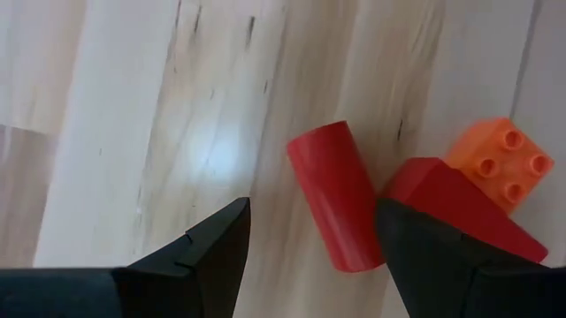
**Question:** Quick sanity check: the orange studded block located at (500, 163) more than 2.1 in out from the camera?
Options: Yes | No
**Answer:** Yes

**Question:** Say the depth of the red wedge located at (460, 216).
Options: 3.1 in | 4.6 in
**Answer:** 4.6 in

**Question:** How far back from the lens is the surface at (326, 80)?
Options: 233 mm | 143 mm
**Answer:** 143 mm

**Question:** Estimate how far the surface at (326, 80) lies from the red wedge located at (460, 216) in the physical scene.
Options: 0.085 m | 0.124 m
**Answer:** 0.085 m

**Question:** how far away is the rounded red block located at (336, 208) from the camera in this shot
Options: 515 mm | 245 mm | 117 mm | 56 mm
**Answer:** 117 mm

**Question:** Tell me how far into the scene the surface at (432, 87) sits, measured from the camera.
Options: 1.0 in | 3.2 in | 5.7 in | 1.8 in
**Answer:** 5.7 in

